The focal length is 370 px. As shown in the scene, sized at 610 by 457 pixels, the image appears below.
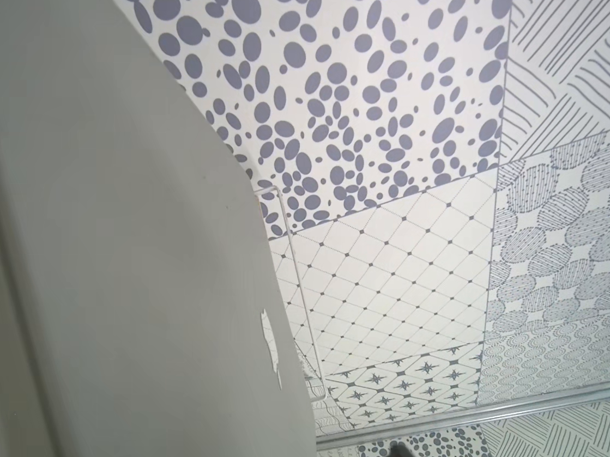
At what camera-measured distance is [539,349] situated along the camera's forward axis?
30.65 inches

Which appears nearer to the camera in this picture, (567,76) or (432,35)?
(432,35)

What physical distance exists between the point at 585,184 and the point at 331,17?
377 millimetres

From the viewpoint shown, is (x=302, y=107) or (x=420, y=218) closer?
(x=302, y=107)

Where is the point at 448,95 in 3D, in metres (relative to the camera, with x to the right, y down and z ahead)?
(0.141, -0.122, 0.388)

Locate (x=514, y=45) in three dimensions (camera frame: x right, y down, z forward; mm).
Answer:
(190, -155, 363)

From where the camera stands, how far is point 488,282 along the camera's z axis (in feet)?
1.977

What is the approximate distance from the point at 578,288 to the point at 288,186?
533mm

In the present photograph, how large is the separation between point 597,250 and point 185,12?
0.624 m

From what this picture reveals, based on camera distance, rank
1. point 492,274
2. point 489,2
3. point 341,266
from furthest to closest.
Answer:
point 492,274
point 341,266
point 489,2

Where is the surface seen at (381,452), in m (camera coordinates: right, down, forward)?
(0.212, 0.598, 1.012)

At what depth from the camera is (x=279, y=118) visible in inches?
15.01

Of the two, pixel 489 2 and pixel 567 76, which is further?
pixel 567 76

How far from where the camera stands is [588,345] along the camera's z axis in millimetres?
781

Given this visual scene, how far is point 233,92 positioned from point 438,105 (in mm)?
207

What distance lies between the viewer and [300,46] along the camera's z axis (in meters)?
0.338

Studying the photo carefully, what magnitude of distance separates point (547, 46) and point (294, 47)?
23.4 centimetres

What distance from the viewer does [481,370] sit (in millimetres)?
824

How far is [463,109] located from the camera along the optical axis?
400 mm

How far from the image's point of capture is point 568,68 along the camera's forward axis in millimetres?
384

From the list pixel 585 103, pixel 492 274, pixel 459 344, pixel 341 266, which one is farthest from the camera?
pixel 459 344

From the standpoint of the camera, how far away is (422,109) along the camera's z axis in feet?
1.293

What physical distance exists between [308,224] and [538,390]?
0.846 metres
